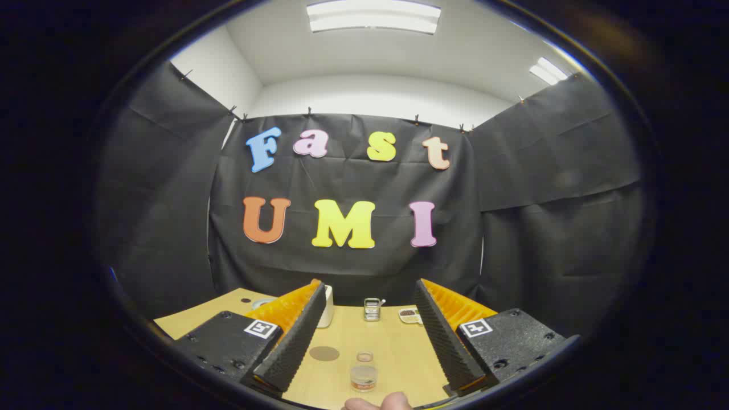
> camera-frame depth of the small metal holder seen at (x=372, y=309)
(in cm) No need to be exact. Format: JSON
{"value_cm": 70}
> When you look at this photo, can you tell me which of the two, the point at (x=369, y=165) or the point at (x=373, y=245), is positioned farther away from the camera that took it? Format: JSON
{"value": "point at (x=369, y=165)"}
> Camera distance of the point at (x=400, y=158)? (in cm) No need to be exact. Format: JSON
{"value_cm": 117}
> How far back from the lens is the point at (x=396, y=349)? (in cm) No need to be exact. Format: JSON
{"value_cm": 44}
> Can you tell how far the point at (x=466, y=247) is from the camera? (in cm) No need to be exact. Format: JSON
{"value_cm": 100}
